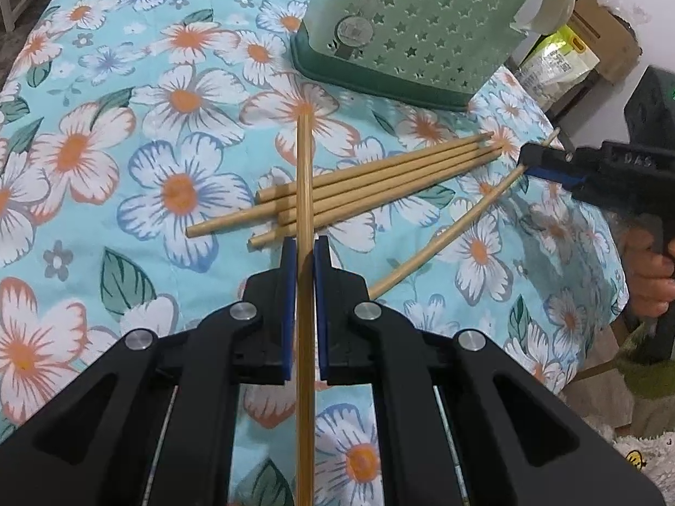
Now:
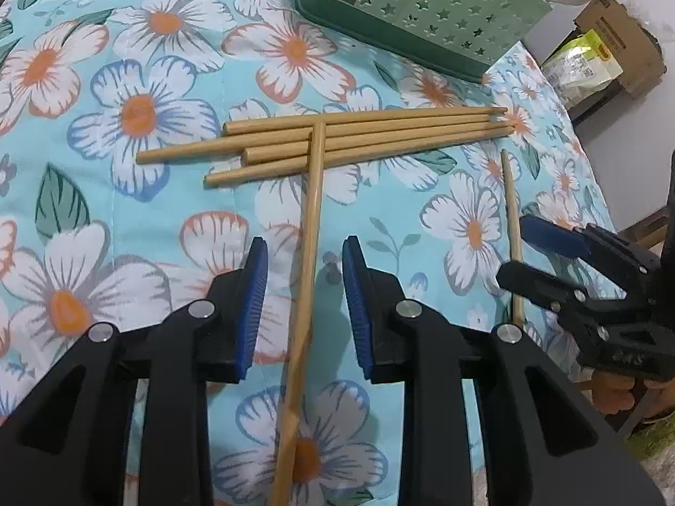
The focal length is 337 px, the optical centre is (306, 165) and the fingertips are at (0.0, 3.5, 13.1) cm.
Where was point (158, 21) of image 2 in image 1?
[179, 100]
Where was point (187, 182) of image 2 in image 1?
[233, 248]
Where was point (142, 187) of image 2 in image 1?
[197, 259]
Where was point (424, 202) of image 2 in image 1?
[430, 236]
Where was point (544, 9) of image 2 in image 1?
[520, 38]
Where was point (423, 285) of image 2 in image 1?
[441, 304]
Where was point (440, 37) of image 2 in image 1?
[428, 78]
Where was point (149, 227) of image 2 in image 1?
[211, 293]
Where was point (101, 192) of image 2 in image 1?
[161, 269]
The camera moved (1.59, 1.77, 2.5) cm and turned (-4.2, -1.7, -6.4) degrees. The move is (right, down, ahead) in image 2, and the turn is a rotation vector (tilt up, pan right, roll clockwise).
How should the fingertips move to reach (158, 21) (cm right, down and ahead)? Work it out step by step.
In image 1: (179, 100)
Lens distortion: too large to triangulate
Estimated depth ≈ 15.4 cm
Right of the camera ≈ -7.8 cm
Down from the camera ≈ -7.6 cm
Offset = (right, down, depth) - fingertips = (-7.8, -7.6, 15.4) - (0.0, 3.5, 13.1) = (-7.8, -11.1, 2.3) cm
Is that point where the fingertips would close? no
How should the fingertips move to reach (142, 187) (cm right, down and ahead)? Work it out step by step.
In image 1: (197, 259)
Lens distortion: too large to triangulate
Estimated depth ≈ 12.1 cm
Right of the camera ≈ -6.5 cm
Down from the camera ≈ 0.9 cm
Offset = (right, down, depth) - fingertips = (-6.5, 0.9, 12.1) - (0.0, 3.5, 13.1) = (-6.5, -2.6, -1.0) cm
Is that point where the fingertips would close? no
